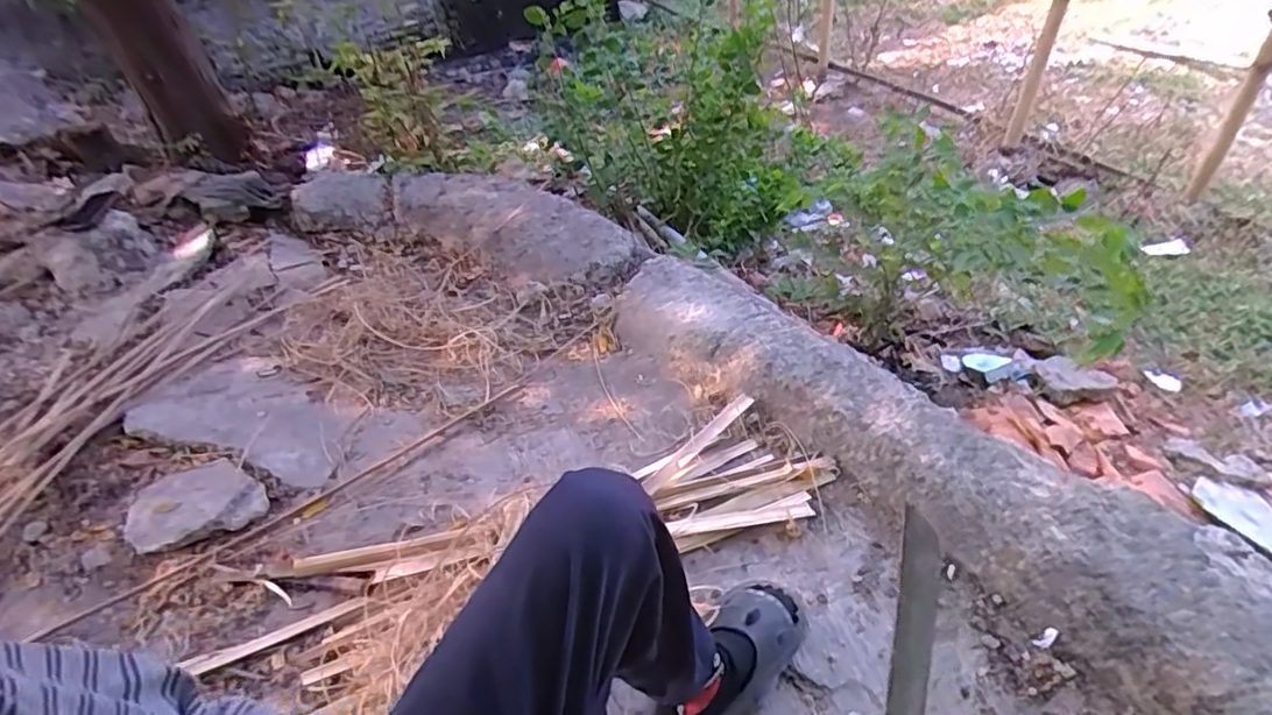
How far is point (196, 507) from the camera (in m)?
1.181
